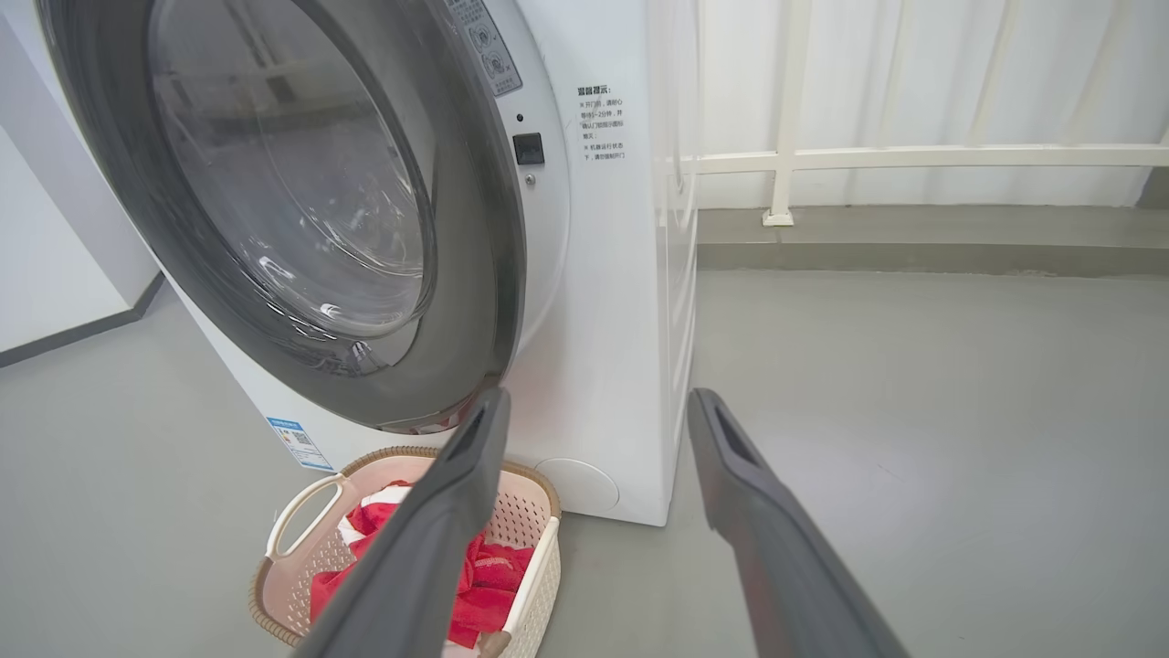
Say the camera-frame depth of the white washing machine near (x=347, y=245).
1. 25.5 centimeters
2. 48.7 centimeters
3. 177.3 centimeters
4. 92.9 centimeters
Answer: 2
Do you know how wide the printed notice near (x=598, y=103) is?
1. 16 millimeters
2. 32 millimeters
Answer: 2
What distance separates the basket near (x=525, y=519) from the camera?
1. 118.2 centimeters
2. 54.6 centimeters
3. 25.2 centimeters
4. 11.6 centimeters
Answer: 2
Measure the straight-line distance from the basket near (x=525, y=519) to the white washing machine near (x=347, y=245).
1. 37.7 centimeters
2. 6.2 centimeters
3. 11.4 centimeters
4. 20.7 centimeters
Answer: 1
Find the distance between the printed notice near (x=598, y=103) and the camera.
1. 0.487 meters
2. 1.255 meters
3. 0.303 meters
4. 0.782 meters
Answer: 3
